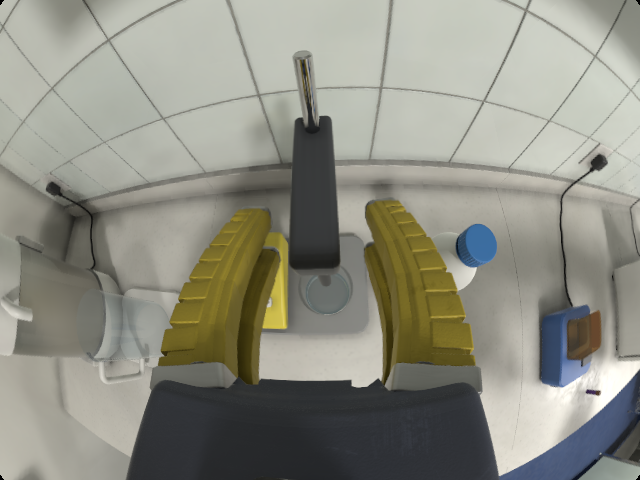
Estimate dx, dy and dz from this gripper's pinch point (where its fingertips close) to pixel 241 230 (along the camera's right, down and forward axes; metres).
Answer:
(-0.040, -0.003, -0.030)

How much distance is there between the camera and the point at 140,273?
0.413m

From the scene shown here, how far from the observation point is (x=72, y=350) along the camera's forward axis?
0.238 metres

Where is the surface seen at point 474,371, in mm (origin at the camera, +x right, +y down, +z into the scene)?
(40, 34, 47)

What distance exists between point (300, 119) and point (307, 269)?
10.0 cm

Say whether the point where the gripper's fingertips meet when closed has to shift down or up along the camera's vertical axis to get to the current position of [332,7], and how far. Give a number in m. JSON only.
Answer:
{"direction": "up", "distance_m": 0.214}

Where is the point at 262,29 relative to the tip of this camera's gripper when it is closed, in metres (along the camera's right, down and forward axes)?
(-0.057, -0.207, 0.020)

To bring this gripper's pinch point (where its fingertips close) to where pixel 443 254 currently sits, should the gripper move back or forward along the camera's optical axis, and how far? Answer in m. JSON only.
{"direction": "forward", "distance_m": 0.079}

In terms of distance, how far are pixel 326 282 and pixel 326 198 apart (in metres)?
0.115

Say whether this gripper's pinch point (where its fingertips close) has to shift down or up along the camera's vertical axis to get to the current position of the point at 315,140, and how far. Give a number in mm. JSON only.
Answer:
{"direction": "up", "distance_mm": 60}

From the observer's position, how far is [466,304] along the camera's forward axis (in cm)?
35.2

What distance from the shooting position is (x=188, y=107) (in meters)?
0.253

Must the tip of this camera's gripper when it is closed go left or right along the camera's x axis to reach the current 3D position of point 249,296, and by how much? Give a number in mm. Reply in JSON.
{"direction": "left", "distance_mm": 37}

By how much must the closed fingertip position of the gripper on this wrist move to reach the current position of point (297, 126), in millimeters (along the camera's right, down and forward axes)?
(-15, -73, -2)

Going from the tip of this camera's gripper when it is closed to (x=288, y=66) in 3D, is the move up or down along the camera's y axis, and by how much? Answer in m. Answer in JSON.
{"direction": "up", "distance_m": 0.191}

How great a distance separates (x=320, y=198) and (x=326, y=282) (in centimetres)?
11.5

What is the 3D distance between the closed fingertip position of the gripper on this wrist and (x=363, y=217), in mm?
283

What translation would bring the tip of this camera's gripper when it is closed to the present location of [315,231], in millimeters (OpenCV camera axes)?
(-2, -3, -27)

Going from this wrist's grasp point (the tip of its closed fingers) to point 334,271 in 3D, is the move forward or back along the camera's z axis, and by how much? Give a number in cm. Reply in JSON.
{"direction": "back", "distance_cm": 2.2}

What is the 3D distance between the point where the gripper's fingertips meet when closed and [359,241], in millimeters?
250
